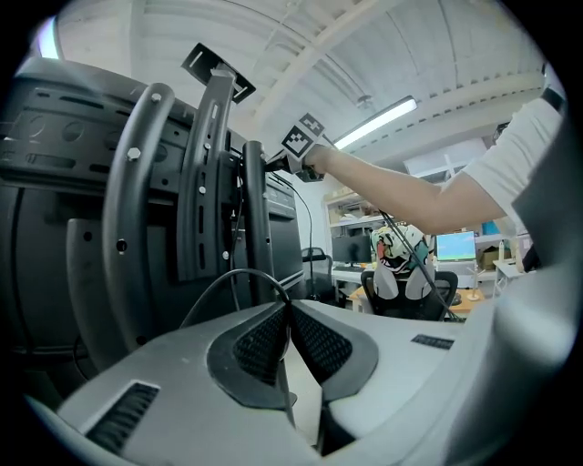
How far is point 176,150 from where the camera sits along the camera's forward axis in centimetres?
16.6

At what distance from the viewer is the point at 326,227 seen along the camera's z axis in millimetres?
2575

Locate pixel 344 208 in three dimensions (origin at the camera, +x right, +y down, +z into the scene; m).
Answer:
(1.172, -0.460, 2.769)

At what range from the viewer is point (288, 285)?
0.51 m

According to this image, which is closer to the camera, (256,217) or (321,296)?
(256,217)

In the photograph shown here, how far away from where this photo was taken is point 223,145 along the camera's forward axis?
24.9cm

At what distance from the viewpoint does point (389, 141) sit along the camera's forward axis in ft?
6.76

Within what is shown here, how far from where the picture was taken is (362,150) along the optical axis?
8.336ft

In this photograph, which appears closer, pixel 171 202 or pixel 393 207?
pixel 171 202

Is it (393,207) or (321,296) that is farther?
(321,296)

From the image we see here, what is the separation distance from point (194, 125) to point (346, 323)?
349 mm

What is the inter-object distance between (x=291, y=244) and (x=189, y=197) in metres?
0.49

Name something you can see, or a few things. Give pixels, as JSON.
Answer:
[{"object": "thin black cable", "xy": [239, 271]}]

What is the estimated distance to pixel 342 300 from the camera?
162.2 cm

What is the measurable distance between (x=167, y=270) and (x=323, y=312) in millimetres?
247

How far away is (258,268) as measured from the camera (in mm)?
252

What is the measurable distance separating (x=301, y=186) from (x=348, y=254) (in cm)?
139.6

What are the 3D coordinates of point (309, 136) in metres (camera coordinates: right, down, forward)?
(0.041, -0.194, 0.248)
